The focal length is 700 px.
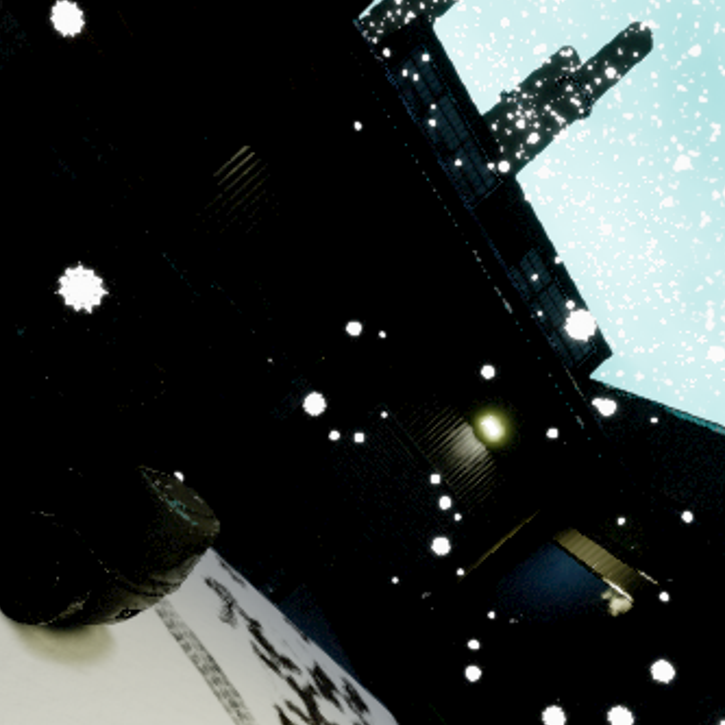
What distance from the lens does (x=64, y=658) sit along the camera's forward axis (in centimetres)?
399

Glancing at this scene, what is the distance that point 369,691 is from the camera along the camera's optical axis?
1086 cm

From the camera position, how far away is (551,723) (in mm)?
5482

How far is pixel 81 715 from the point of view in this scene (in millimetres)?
3654

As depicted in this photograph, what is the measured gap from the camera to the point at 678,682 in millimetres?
13631

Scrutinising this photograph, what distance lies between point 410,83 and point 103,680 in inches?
676

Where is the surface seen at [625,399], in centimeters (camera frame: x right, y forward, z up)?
(798, 2177, -133)

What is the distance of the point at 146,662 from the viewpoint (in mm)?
4874

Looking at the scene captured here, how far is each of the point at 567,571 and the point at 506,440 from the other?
3742 mm

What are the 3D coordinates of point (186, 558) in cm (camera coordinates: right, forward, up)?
(-114, 429, -128)

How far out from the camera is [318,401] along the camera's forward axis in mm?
5993

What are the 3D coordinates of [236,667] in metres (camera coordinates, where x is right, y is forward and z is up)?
(-1.26, 6.44, -3.04)

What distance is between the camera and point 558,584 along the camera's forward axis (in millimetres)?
17453

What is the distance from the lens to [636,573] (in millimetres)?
16375
